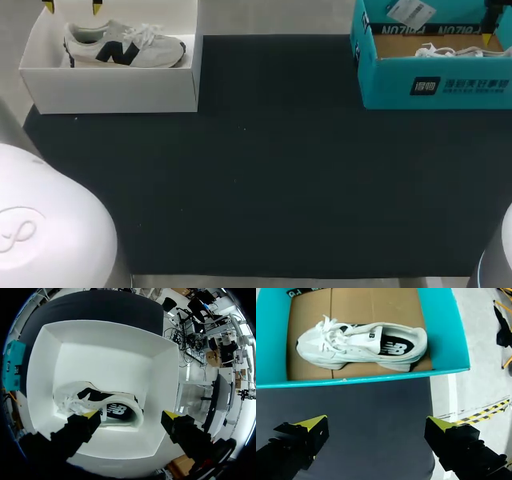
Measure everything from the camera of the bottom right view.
For the point at (352, 373) versus the white shoe @ (360, 344), the deeper object is the point at (352, 373).
Taking depth into account, the point at (489, 371) and the point at (399, 289) are 1460 mm apart.
Relative to the camera, the point at (276, 413) sits at a depth of 314 mm.
Checking the point at (485, 395) against the point at (399, 289), the farther from the camera turns out to be the point at (485, 395).
The depth of the point at (489, 371) is 1202 mm.
The 3D distance between the point at (380, 410) and the white shoe @ (360, 344) comes to 177 mm.
Taking depth into account, the point at (485, 395) and the point at (403, 332) are 1469 mm apart.
The point at (380, 410) lies at roughly 337 mm from the camera.
